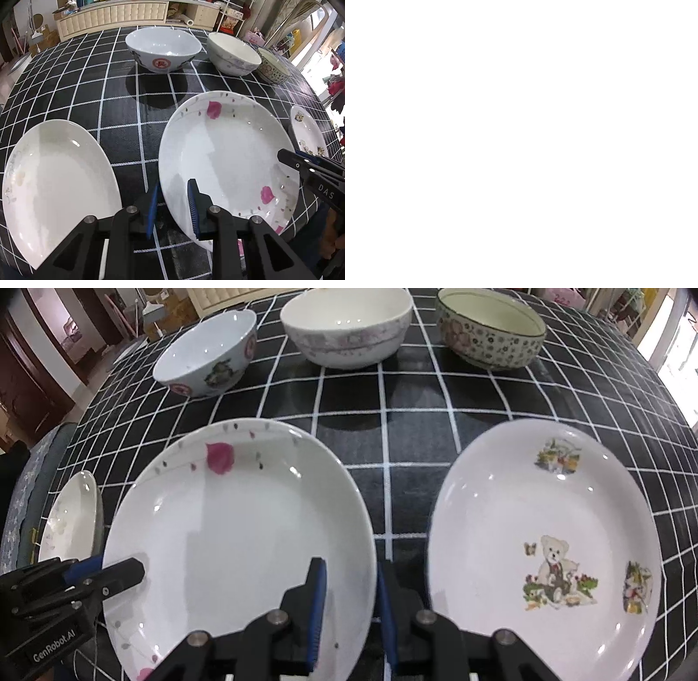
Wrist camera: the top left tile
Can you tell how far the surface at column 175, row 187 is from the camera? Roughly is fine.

Estimated at 0.12 m.

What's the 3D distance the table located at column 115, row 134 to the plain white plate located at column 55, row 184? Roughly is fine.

Looks like 0.09 m.

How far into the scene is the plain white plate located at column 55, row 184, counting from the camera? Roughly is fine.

Roughly 0.11 m.

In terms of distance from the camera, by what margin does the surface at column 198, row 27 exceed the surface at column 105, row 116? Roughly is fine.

It's 1.07 m deeper.

